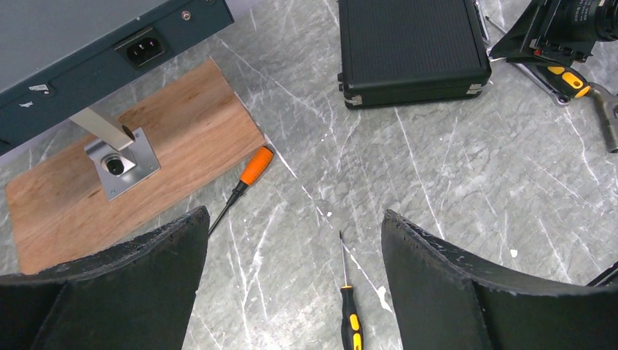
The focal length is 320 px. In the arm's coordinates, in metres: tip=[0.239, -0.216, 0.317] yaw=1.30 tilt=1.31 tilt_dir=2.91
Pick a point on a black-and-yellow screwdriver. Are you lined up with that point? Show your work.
Black-and-yellow screwdriver: pixel (355, 335)
Going straight down, the gripper lands at: (335, 281)
Gap right in the picture: about 0.023 m
Gap up in the picture: about -0.064 m
Picture right, in the arm's axes = (cos(yaw), sin(yaw)) = (cos(1.30), sin(1.30)) = (0.267, 0.964)
Picture up, in the arm's axes = (-sin(yaw), cos(yaw)) = (-0.964, 0.267)
Move = gap right * picture right + gap up * picture up = 0.023 * (0.267, 0.964) + (-0.064) * (-0.964, 0.267) = (0.068, 0.005) m
Target = tip + move = (0.239, -0.216) + (0.068, 0.005) = (0.307, -0.211) m
Length of the move = sqrt(0.068^2 + 0.005^2) = 0.068 m
Lined up (within 0.02 m)? 0.068 >= 0.02, so no
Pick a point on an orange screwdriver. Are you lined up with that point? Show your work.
Orange screwdriver: pixel (258, 163)
Going straight down, the gripper lands at: (335, 281)
Gap right in the picture: about -0.113 m
Gap up in the picture: about 0.170 m
Picture right, in the arm's axes = (cos(yaw), sin(yaw)) = (cos(1.30), sin(1.30)) = (0.267, 0.964)
Picture up, in the arm's axes = (-sin(yaw), cos(yaw)) = (-0.964, 0.267)
Move = gap right * picture right + gap up * picture up = -0.113 * (0.267, 0.964) + 0.170 * (-0.964, 0.267) = (-0.194, -0.064) m
Target = tip + move = (0.239, -0.216) + (-0.194, -0.064) = (0.045, -0.280) m
Length of the move = sqrt((-0.194)^2 + (-0.064)^2) = 0.204 m
Lined up (within 0.02 m)? 0.204 >= 0.02, so no
